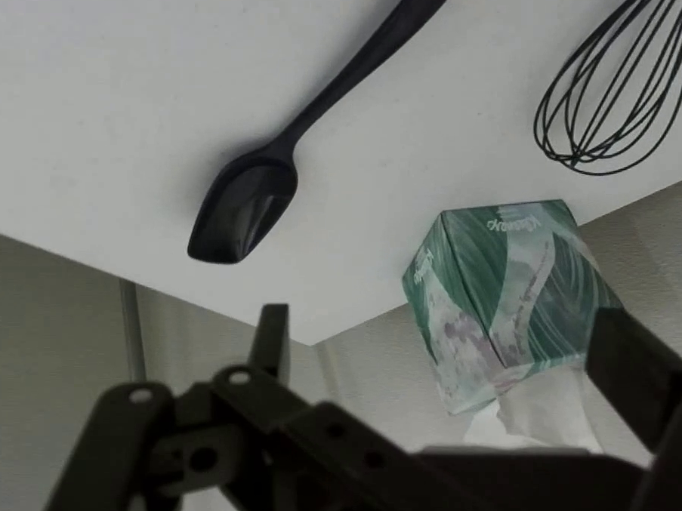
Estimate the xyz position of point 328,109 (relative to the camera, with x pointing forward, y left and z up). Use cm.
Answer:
(29.0, 0.7, 7.6)

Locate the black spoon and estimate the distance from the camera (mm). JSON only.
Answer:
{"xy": [340, 87], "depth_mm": 275}

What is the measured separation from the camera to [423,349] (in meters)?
0.751

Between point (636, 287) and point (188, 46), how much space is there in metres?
0.601

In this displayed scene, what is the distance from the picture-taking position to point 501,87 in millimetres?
318

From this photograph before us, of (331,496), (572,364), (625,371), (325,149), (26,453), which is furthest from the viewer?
(26,453)

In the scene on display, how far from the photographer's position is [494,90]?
0.320 metres

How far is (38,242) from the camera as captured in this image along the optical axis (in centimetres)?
33.4

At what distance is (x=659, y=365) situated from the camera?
5.01 inches

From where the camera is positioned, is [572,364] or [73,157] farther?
[572,364]

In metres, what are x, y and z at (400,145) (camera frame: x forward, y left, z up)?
(0.343, -0.037, 0.068)

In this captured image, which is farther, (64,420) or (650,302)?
(64,420)

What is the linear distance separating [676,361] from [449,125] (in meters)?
0.234

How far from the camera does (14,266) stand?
79.7 centimetres

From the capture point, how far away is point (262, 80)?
27.2 cm

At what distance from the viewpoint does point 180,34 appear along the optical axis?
0.240 m

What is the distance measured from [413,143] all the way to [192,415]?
10.46 inches

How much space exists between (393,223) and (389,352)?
38.8 cm
